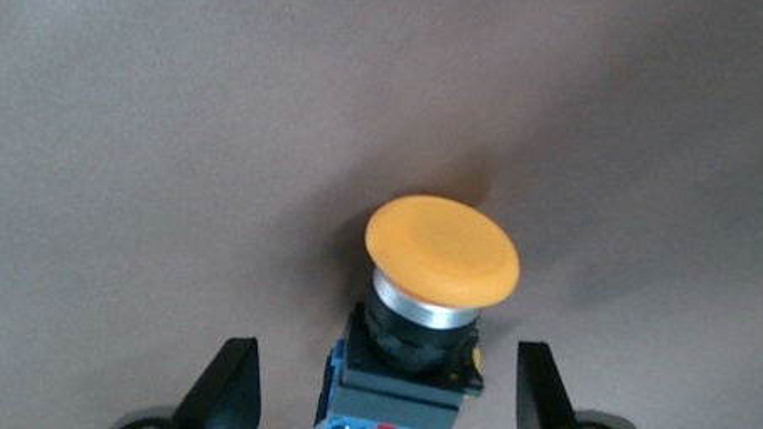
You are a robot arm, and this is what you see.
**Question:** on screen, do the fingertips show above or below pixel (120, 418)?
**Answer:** The fingertips appear above pixel (120, 418) in the camera image.

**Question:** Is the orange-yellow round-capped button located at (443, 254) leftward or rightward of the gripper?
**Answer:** Easy: right.

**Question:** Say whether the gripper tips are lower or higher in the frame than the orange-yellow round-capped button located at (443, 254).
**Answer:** The gripper tips are lower in the frame.

